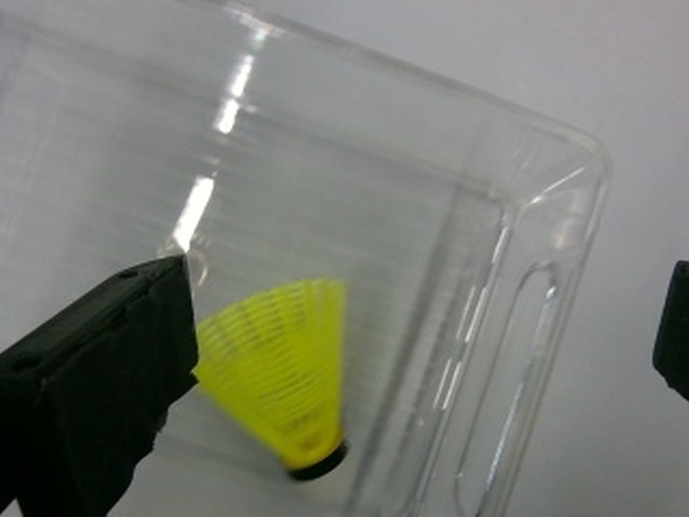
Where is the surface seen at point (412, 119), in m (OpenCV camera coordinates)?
(0.031, -0.062, 0.206)

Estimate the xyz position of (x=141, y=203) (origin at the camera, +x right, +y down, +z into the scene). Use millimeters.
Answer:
(-86, -24, 207)

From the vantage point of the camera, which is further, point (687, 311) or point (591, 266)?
point (591, 266)

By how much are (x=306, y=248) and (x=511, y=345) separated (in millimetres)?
100

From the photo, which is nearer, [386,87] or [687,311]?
[687,311]

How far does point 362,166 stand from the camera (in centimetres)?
20.6

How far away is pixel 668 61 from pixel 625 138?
4.3 cm

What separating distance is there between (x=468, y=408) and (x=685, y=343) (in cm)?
13.3

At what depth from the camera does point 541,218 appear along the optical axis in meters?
0.204

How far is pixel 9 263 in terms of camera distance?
20.7 centimetres

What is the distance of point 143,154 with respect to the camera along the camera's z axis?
0.681 feet

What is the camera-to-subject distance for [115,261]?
0.677ft

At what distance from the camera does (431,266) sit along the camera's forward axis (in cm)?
20.4

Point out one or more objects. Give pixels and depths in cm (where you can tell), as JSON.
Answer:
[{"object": "yellow shuttlecock", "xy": [280, 378], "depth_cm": 17.5}, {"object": "clear plastic box", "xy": [571, 216]}]

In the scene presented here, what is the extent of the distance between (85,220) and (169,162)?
0.141ft

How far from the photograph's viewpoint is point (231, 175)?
0.678ft

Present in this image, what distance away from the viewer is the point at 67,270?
20.7 centimetres

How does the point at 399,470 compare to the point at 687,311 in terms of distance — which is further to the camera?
the point at 399,470
